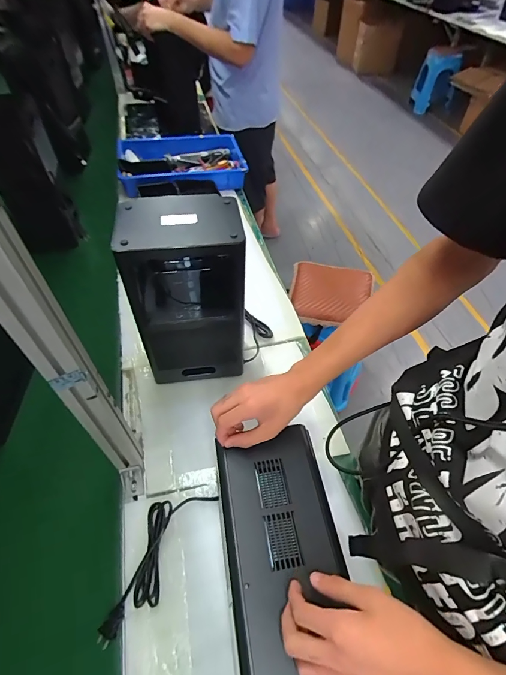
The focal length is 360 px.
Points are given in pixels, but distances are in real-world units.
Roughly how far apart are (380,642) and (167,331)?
507 mm

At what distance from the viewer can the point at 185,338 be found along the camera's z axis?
65.8 cm

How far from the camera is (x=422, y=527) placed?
0.333 meters

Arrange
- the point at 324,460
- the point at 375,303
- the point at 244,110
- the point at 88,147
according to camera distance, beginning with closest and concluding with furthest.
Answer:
the point at 375,303, the point at 324,460, the point at 88,147, the point at 244,110

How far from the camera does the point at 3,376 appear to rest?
0.684 metres

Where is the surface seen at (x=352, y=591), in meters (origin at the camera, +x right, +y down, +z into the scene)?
(0.094, 0.239, 0.335)

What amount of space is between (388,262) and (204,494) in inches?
90.05

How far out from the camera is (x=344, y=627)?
1.012 feet

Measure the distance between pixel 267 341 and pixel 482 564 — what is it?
24.21 inches

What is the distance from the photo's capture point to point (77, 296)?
0.960 m

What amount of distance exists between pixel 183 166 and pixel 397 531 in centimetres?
131.5

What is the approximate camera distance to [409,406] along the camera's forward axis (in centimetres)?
40.9

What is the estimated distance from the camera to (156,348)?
674mm

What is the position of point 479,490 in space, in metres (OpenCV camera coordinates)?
(0.169, 0.114, 0.266)

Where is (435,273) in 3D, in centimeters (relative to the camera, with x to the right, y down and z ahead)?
(20.5, -7.2, 40.2)

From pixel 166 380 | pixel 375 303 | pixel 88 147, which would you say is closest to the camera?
pixel 375 303

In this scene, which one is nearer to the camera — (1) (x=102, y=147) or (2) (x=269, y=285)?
(2) (x=269, y=285)

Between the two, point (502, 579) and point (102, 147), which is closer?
point (502, 579)

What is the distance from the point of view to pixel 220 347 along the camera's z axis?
696 mm

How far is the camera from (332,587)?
35.0cm

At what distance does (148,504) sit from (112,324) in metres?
0.556

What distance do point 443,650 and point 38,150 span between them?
119.1 cm

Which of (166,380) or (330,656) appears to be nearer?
(330,656)
